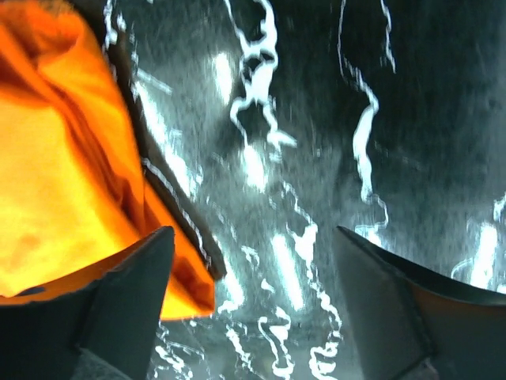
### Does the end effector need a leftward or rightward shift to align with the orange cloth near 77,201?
left

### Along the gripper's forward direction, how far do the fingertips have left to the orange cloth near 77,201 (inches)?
0.7

